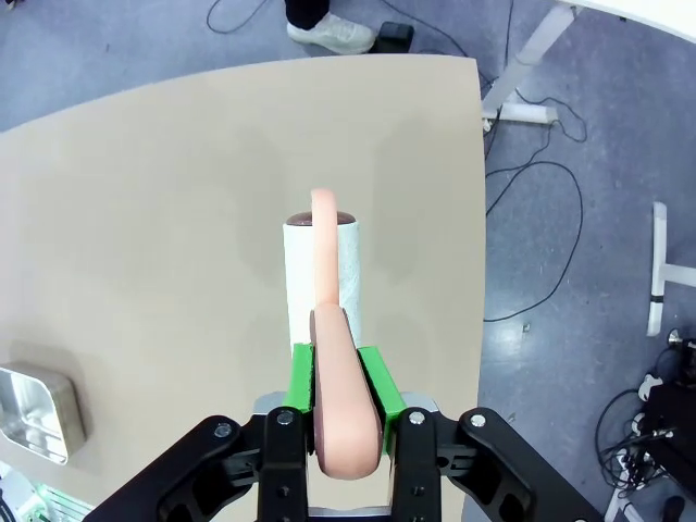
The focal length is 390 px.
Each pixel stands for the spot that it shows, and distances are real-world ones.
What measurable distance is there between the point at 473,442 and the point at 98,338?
48.5cm

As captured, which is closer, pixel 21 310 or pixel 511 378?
pixel 21 310

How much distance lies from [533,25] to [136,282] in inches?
57.68

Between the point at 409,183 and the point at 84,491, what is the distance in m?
0.66

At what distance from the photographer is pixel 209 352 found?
41.1 cm

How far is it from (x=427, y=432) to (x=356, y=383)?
3.2 centimetres

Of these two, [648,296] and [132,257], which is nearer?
[132,257]

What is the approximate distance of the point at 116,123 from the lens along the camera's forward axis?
1.318ft

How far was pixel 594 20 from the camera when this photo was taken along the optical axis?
3.616ft

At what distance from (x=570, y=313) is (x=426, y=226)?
111.5 centimetres

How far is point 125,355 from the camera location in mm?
423

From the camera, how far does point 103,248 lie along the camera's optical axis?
41.5 cm

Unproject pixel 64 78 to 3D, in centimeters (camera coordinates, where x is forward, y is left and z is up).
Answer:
(130.6, 129.7, 85.9)

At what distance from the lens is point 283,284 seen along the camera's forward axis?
0.40 metres

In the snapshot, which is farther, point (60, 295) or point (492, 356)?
point (492, 356)

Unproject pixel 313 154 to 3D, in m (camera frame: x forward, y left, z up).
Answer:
(0.383, 0.036, 0.113)

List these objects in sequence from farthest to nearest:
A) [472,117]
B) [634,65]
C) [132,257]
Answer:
[634,65] > [132,257] > [472,117]

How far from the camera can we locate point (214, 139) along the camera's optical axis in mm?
392

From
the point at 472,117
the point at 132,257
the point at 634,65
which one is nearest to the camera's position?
the point at 472,117

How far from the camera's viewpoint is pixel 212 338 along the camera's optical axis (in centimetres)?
40.9

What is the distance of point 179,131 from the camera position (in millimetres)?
395

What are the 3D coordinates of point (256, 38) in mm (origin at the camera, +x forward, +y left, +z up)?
(1234, 339, 830)

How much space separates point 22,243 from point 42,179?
100 millimetres
